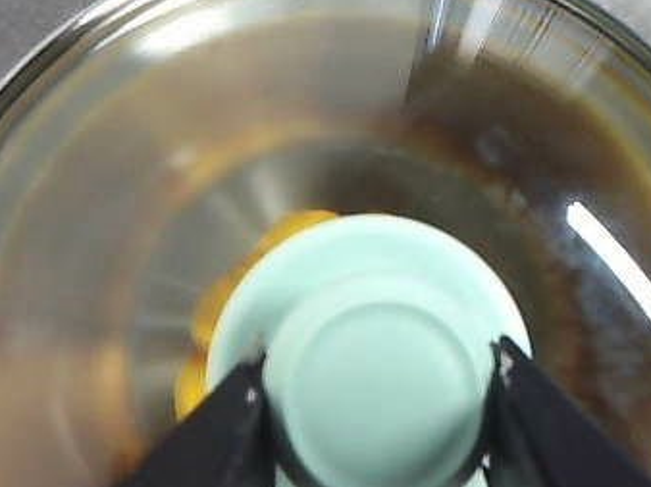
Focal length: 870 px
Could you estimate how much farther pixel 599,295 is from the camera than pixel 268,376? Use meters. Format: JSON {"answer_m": 0.043}
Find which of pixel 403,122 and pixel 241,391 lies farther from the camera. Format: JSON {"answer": "pixel 403,122"}
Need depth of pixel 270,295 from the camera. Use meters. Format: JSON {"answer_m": 0.120}
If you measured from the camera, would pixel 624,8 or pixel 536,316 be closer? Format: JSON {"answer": "pixel 536,316"}
